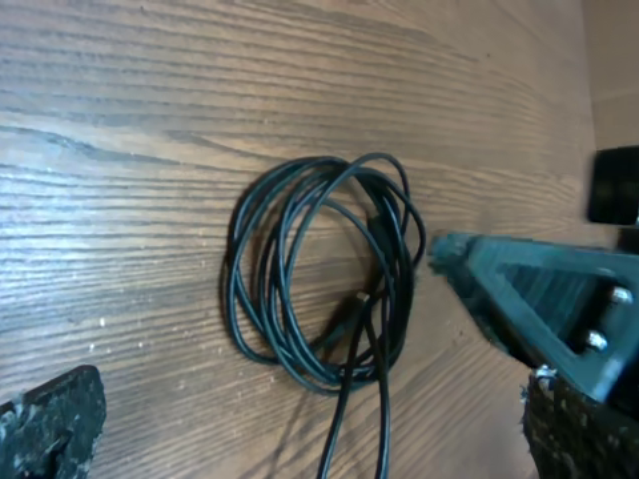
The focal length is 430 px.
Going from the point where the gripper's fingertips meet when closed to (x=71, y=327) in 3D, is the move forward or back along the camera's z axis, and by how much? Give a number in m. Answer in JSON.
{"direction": "forward", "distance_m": 0.077}

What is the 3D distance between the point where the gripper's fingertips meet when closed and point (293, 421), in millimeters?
170

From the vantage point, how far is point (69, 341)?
172 mm

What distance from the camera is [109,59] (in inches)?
7.52

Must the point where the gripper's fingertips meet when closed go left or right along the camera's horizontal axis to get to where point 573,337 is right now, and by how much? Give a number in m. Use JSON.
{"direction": "right", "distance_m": 0.110}

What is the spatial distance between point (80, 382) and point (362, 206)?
0.241m

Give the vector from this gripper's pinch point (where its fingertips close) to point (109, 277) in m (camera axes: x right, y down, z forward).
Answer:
(-0.089, -0.018, 0.089)

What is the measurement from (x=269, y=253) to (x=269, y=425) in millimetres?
94

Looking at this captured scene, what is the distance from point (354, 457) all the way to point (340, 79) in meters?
0.255

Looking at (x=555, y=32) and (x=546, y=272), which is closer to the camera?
(x=546, y=272)

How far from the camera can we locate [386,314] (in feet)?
0.961

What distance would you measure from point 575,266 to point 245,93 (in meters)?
0.187

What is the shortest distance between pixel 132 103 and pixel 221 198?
0.061m

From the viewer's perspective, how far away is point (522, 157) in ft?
1.760

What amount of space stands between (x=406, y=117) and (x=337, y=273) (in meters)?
0.155

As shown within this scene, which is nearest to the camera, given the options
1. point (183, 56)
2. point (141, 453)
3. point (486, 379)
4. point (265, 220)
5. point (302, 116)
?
point (141, 453)

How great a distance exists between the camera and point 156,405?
194mm

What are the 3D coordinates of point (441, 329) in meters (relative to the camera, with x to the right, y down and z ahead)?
(0.105, 0.077, 0.371)

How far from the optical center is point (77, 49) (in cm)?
18.2

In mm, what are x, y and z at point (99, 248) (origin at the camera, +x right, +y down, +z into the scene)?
(-93, 4, 182)

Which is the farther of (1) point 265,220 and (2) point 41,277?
(1) point 265,220

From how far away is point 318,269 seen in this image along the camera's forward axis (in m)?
0.272

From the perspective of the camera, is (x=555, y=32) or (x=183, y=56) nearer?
(x=183, y=56)

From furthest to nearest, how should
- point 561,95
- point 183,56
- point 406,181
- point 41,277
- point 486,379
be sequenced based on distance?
point 561,95, point 486,379, point 406,181, point 183,56, point 41,277

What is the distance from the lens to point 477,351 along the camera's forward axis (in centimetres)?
41.3

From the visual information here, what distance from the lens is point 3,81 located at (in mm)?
163

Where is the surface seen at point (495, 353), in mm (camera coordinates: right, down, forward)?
(181, 116, 440)
